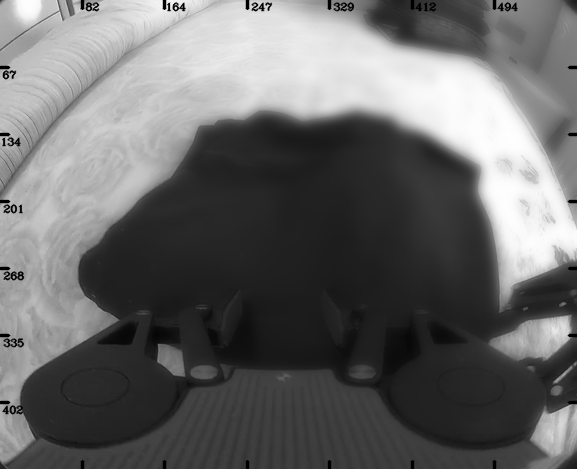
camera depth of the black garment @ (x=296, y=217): 182 mm.
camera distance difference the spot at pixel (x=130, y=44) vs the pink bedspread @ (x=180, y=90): 71 mm.
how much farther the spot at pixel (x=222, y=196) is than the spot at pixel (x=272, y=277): 34 mm.
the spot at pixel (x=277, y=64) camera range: 393 mm.
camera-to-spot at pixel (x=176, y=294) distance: 158 mm.
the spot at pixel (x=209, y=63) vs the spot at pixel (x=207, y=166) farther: The spot at pixel (x=209, y=63).
